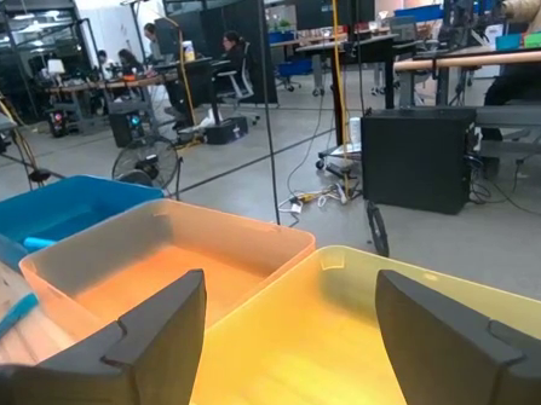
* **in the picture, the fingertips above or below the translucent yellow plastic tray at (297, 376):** Above
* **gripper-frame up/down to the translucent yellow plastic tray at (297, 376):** 16.0 cm down
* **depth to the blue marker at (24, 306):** 43.5 cm
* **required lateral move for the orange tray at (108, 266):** Left
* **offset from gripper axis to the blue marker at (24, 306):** 27.0 cm left and 18.8 cm down
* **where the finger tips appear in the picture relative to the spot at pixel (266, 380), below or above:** Above
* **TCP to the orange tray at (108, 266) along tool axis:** 32.6 cm
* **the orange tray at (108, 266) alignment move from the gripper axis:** 19.0 cm left and 16.3 cm down
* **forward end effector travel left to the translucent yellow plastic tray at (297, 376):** 14.1 cm
